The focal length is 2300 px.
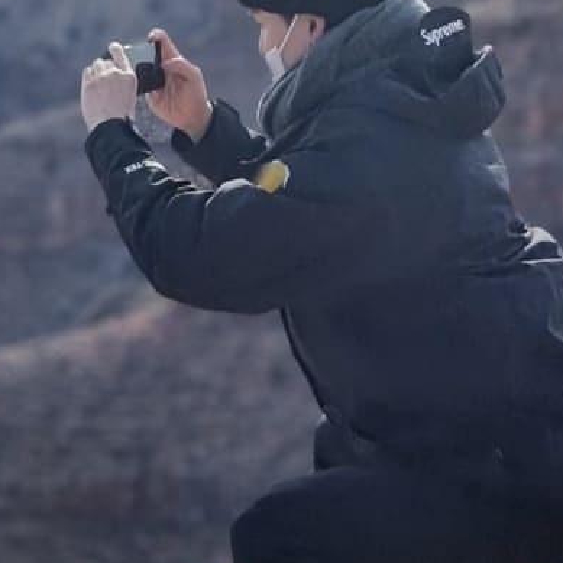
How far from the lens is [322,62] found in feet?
19.5

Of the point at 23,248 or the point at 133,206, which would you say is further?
the point at 23,248

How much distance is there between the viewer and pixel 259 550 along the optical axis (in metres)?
5.89

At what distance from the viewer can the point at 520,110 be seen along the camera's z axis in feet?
184

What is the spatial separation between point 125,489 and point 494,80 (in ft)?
128

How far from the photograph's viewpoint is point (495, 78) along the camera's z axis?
5.92m

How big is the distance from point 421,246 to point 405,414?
435 millimetres

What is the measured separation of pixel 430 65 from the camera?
5.86 metres

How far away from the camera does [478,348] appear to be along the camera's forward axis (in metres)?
5.82

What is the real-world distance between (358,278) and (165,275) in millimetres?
485

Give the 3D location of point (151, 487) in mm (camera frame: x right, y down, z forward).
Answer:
(-2535, 3999, 44790)

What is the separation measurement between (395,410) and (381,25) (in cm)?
100

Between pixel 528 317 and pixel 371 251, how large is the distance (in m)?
0.46

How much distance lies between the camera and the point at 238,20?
77.6m

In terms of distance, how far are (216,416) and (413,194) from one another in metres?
41.2

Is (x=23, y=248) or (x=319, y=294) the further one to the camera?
(x=23, y=248)

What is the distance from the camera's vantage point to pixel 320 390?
6168 millimetres

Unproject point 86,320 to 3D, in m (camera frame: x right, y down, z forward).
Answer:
(-4.83, 0.97, 56.91)

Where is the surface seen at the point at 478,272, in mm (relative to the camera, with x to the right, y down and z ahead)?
(503, -22, 5878)

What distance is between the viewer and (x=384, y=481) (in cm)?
587
